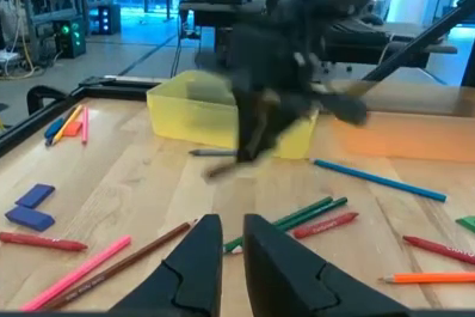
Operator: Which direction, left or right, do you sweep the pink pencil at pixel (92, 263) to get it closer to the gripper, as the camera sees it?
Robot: right
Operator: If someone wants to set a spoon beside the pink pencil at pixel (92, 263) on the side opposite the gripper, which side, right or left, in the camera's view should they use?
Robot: left
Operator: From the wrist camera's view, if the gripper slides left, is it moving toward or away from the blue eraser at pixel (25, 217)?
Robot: toward
